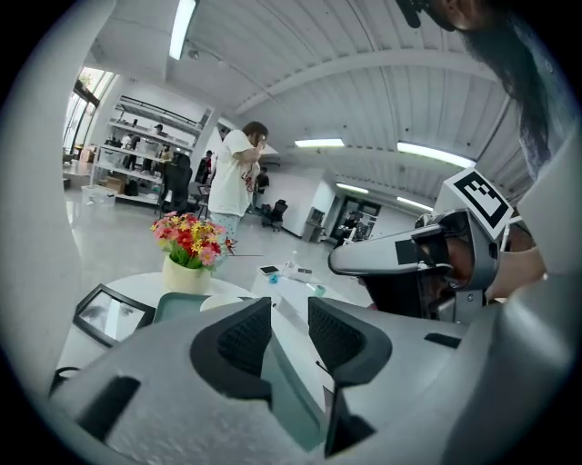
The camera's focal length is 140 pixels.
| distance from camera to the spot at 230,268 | 159.0 cm. |
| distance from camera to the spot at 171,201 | 145.6 cm. |
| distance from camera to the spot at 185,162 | 140.2 cm. |
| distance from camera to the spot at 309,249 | 397.2 cm. |
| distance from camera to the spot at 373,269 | 9.9 cm. |
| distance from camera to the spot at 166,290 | 23.9 cm. |
